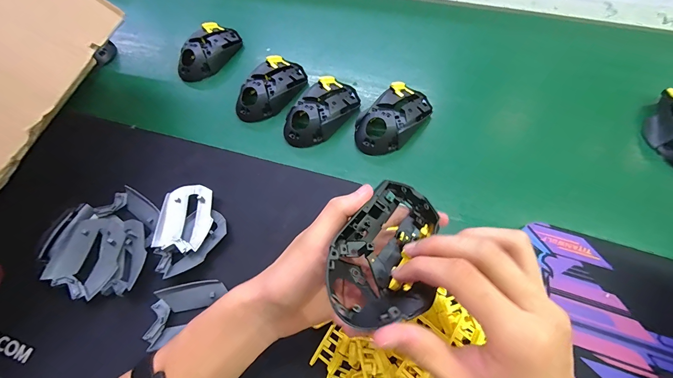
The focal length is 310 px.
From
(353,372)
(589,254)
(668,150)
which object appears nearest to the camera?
(353,372)

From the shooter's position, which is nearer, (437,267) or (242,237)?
(437,267)

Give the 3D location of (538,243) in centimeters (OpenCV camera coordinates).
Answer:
(20.8, 5.6, 31.8)

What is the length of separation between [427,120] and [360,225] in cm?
24.0

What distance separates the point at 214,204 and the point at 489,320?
0.298 m

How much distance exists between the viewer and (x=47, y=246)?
0.340 metres

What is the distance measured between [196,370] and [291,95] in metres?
0.344

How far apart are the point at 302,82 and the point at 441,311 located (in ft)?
1.140

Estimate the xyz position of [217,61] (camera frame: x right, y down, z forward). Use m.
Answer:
(-0.187, -0.201, 0.485)

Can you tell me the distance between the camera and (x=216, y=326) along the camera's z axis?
0.232 metres

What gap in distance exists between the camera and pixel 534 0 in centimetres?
53.0

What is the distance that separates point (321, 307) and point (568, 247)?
0.261 metres

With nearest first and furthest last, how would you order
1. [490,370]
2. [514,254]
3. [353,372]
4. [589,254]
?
[490,370] < [514,254] < [353,372] < [589,254]

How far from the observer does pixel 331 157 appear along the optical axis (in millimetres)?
406

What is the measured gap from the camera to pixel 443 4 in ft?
1.725

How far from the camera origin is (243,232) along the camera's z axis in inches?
13.91

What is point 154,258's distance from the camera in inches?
13.04

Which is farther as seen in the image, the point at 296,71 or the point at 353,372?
the point at 296,71

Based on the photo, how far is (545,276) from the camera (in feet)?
0.994

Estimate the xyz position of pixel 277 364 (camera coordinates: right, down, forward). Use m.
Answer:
(-0.054, 0.160, 0.281)

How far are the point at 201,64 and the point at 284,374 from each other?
0.443 meters

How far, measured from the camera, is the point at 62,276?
32.3 centimetres

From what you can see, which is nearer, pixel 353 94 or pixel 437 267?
pixel 437 267
